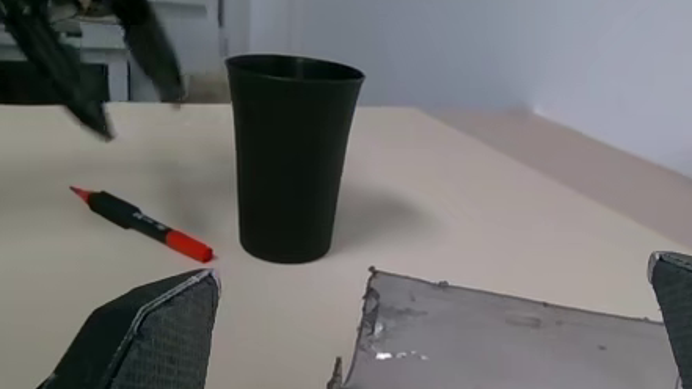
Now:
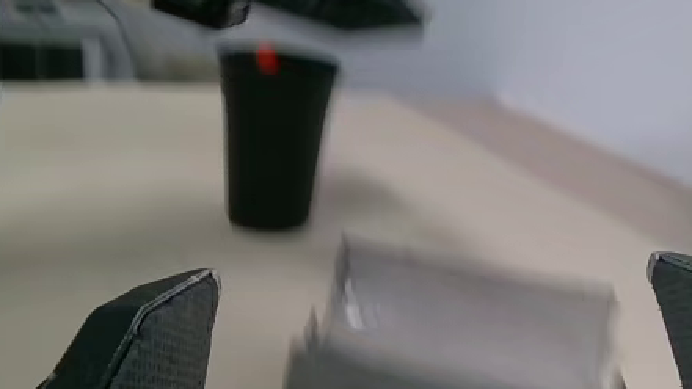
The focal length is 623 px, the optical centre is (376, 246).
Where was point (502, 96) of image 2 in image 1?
[534, 108]
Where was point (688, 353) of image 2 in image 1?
on the gripper
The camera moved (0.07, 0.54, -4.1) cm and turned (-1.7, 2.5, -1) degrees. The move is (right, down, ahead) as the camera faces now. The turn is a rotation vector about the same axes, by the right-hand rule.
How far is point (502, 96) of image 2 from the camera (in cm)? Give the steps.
Match in image 1: (534, 108)
Lens distortion: small
With the camera's turn undone = (534, 108) rotated by (1.7, -2.5, 1) degrees = (509, 93)
Shift in x = 509 − 502 = 7 px, too small to triangulate
Depth by eye ≈ 92.1 cm
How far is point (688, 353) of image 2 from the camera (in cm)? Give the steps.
Match in image 1: it moves with the camera, so can't triangulate
Depth by eye ≈ 9.0 cm
